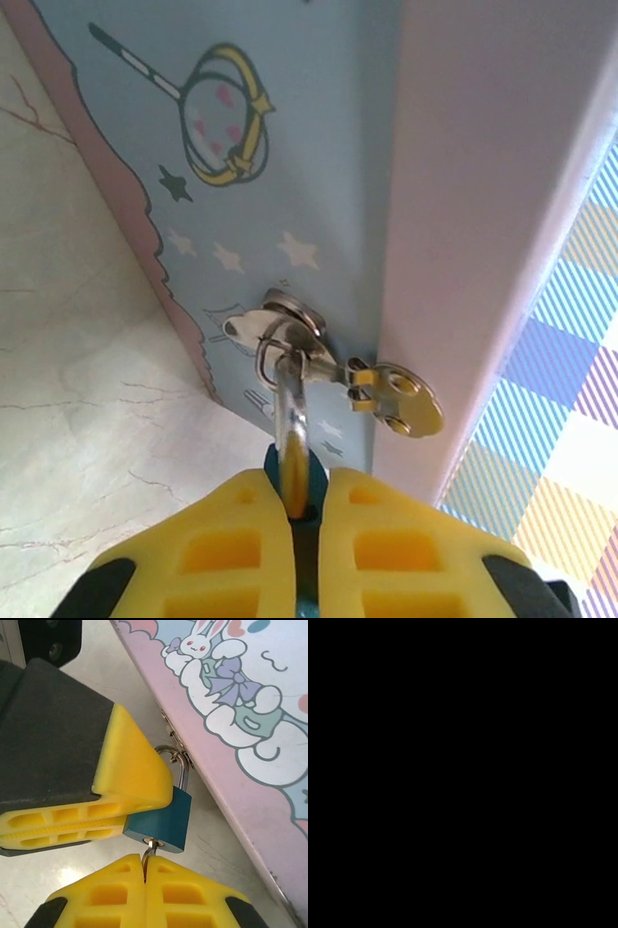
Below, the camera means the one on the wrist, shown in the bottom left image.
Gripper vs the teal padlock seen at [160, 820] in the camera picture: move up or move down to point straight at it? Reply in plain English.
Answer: Up, in its own frame.
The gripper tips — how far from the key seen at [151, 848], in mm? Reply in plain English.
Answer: Something like 8 mm.
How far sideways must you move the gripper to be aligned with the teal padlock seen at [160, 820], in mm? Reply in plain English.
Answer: It comes to 6 mm right.
